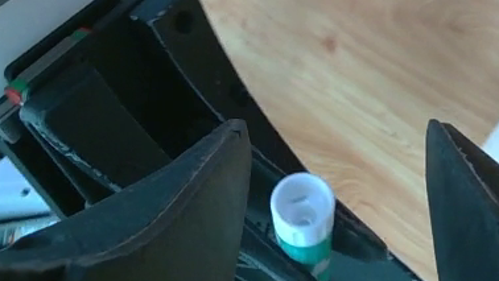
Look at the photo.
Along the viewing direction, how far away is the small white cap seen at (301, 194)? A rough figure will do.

approximately 7 inches

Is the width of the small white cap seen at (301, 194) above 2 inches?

no

